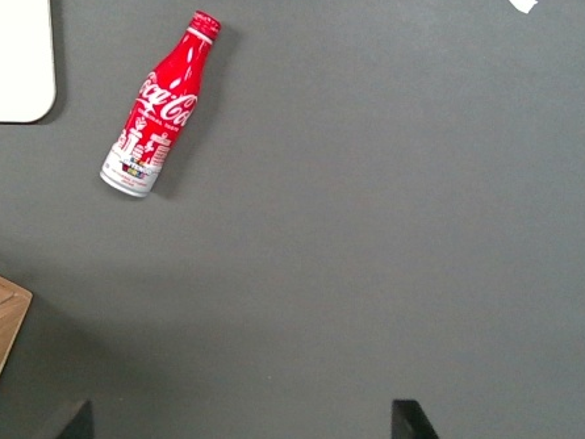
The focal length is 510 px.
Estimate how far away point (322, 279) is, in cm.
55.8
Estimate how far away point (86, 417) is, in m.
0.138
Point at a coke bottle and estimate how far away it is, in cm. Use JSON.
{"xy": [167, 97], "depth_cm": 47.1}
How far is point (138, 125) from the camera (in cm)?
47.9
